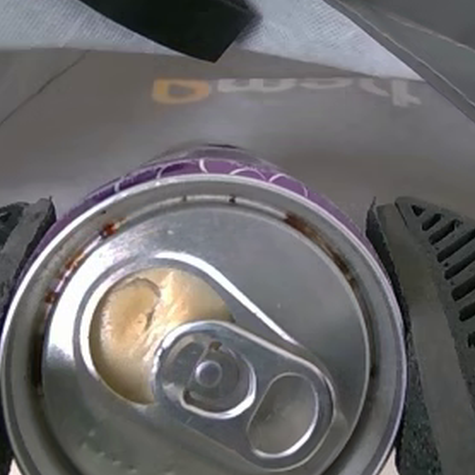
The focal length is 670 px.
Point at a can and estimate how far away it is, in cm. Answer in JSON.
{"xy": [200, 363], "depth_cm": 8.9}
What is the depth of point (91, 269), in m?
0.09
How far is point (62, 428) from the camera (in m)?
0.09
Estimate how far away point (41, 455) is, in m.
0.09
